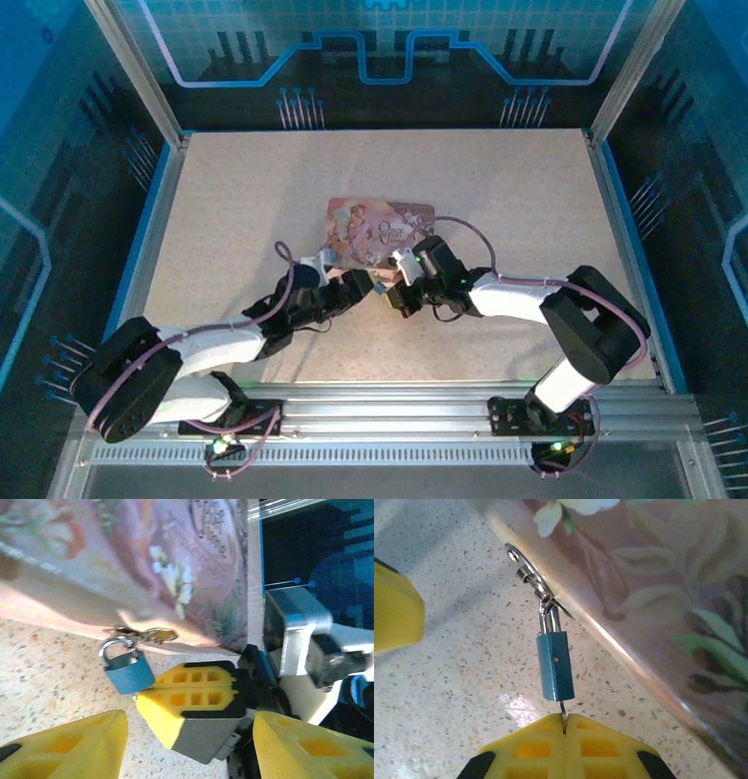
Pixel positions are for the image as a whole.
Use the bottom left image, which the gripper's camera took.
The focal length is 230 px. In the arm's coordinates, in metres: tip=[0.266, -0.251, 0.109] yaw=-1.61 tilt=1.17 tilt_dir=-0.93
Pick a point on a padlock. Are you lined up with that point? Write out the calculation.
Padlock: pixel (127, 669)
Spot straight below the gripper: (52, 704)
Offset right in the image: about 0.013 m
Offset up in the image: about 0.022 m
Image right, in the arm's axes = (cos(yaw), sin(yaw)) = (cos(-1.61), sin(-1.61)) = (-0.039, -0.999)
Image up, in the arm's axes = (-sin(yaw), cos(yaw)) = (0.999, -0.039)
Move = offset right * image right + offset up * image up = 0.013 * (-0.039, -0.999) + 0.022 * (0.999, -0.039) = (0.021, -0.014) m
Goal = tip + move = (0.266, -0.251) + (0.021, -0.014) = (0.287, -0.265) m
Distance to move = sqrt(0.021^2 + (-0.014)^2) = 0.025 m
Lined up (within 0.02 m)? 0.025 >= 0.02, so no
